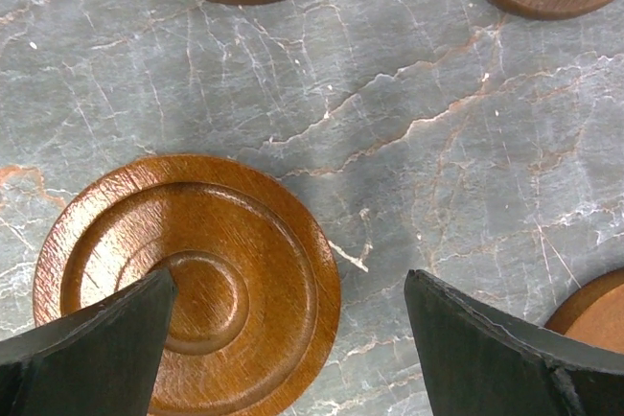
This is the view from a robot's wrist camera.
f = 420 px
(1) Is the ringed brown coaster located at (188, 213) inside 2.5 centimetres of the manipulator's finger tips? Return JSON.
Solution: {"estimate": false}
